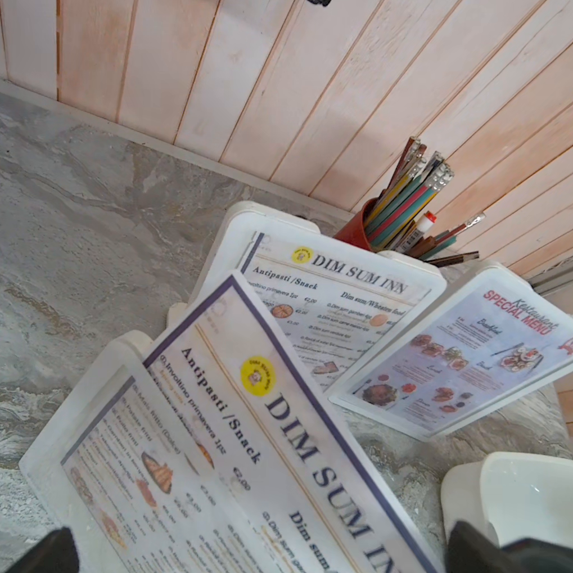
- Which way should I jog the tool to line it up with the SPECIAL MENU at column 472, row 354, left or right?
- Right for the SPECIAL MENU at column 472, row 354.
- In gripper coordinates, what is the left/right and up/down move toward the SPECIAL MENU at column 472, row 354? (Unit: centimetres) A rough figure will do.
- The gripper should go 21 centimetres to the right and 10 centimetres down.
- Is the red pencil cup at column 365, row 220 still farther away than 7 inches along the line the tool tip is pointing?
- Yes
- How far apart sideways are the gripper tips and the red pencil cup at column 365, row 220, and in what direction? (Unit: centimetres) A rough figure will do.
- I'd say 12 centimetres to the right.
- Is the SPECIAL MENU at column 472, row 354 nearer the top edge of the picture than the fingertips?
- Yes.
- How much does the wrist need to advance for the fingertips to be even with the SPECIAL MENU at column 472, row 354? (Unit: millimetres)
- 252 millimetres in the pointing direction.
